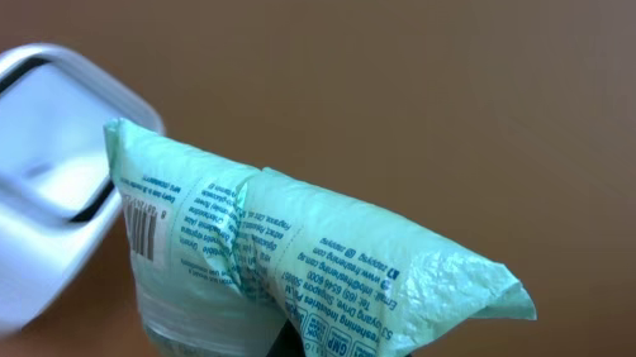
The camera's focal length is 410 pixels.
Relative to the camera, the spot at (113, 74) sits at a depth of 12 in.
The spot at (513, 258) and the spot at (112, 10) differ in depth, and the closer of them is the spot at (112, 10).
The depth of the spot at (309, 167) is 13 in.
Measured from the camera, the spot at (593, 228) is 13 in away.
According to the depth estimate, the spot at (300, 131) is 12 in from the camera.
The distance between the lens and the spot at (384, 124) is 12 in.
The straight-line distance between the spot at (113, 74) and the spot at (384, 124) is 8 in.
